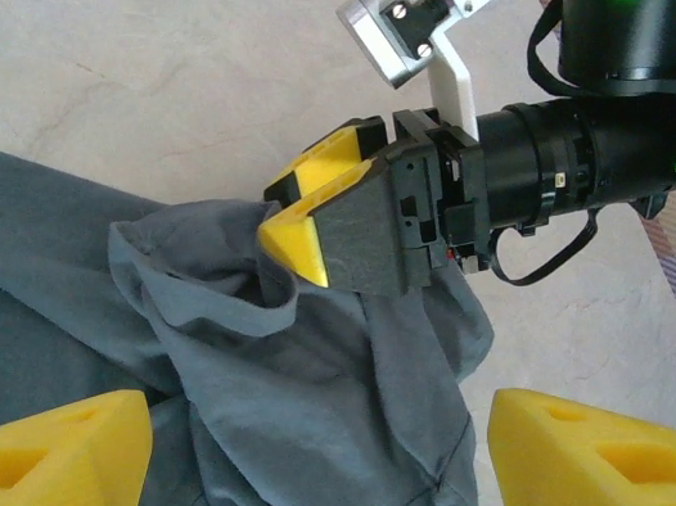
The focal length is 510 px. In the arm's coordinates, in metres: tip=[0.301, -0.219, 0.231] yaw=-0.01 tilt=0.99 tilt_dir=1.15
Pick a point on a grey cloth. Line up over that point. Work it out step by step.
Grey cloth: pixel (310, 411)
Spot straight below the gripper: (109, 440)
Gap right in the image ≈ 0.073 m
Gap up in the image ≈ 0.011 m
Image right, in the arm's axes = (cos(yaw), sin(yaw)) = (cos(-0.01), sin(-0.01)) = (1.000, -0.010)
Image up, in the arm's axes = (-sin(yaw), cos(yaw)) = (0.010, 1.000)
Move = gap right × image right + gap up × image up = 0.073 × (1.000, -0.010) + 0.011 × (0.010, 1.000) = (0.073, 0.010) m
Target = tip + move = (0.301, -0.219) + (0.073, 0.010) = (0.374, -0.209) m
Distance to move = √(0.073² + 0.010²) = 0.074 m
Lined up already (within 0.02 m)? 0.074 ≥ 0.02, so no
